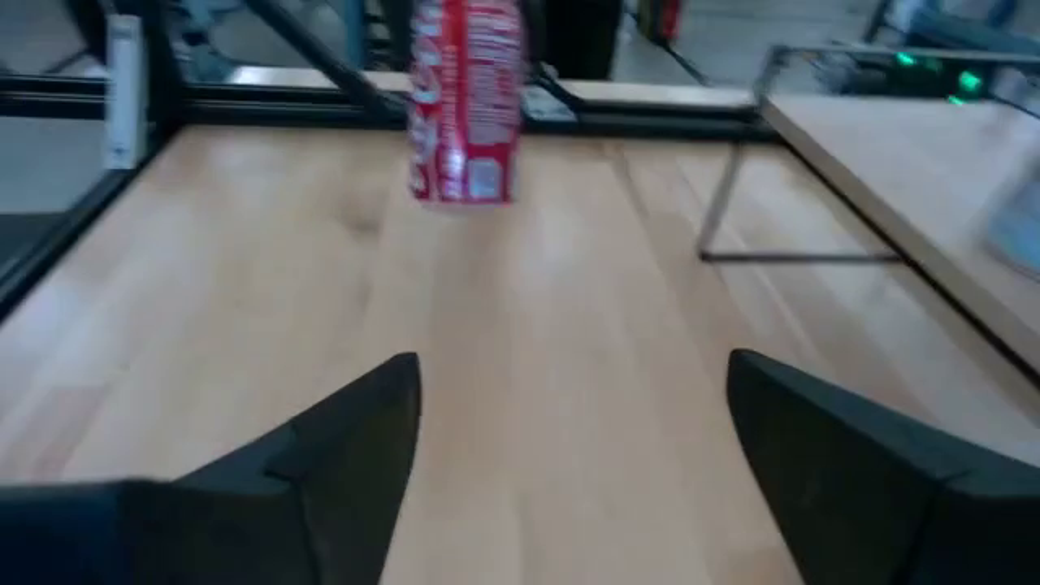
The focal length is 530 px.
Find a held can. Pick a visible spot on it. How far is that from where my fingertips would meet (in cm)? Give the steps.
Where the fingertips would meet: at (573, 384), depth: about 10.9 cm
Held can: at (467, 98), depth: about 28.0 cm
Ahead = object depth - fingertip depth = 28.0 - 10.9 = 17.1 cm
Right of the fingertips: about -4.0 cm
Down from the fingertips: about -12.3 cm
Distance = sqrt(ahead^2 + right^2 + down^2) = sqrt(17.1^2 + (-4.0)^2 + (-12.3)^2) = 21.4 cm
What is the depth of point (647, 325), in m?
0.396
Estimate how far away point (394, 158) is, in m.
0.573
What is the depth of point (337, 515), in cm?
6.9
